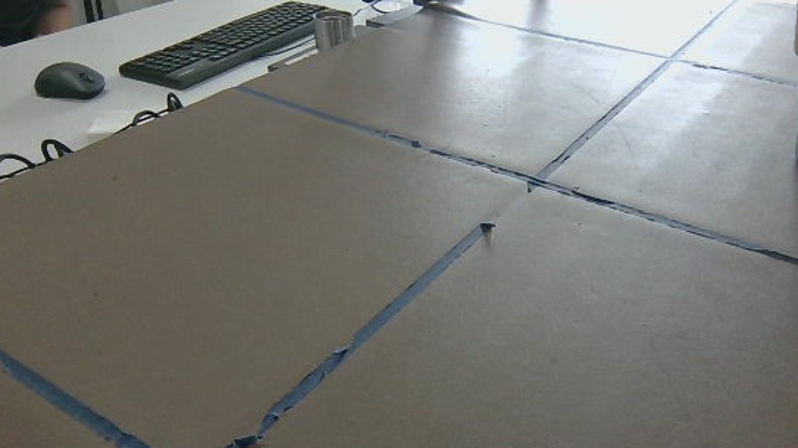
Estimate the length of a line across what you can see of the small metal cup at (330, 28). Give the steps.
True size: about 5.2 cm
Endpoints: (315, 30), (352, 26)
Size in pixels = sqrt((352 - 315)^2 + (30 - 26)^2) = 37 px
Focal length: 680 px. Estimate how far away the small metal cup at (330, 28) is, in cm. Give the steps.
Distance = focal length * true size / size in pixels = 680 * 5.2 / 37 = 95.6 cm
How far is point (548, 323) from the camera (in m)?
0.47
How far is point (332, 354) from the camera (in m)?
0.44
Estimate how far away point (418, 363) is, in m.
0.43
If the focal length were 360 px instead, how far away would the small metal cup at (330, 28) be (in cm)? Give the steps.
Distance = focal length * true size / size in pixels = 360 * 5.2 / 37 = 50.6 cm
